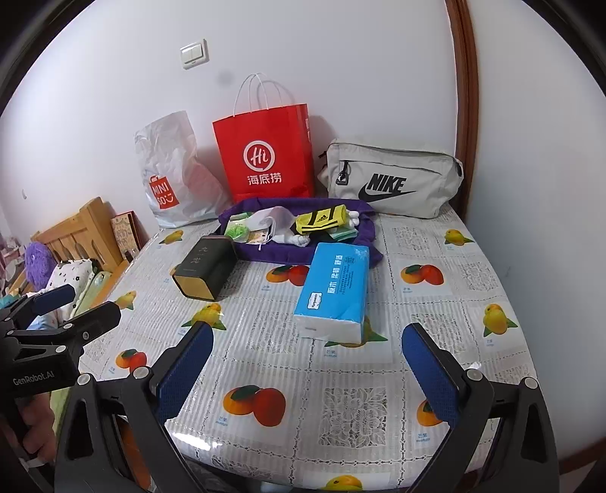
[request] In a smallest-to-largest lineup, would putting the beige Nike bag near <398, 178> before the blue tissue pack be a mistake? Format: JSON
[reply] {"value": "yes"}
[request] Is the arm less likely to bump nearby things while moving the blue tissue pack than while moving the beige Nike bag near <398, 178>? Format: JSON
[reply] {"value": "yes"}
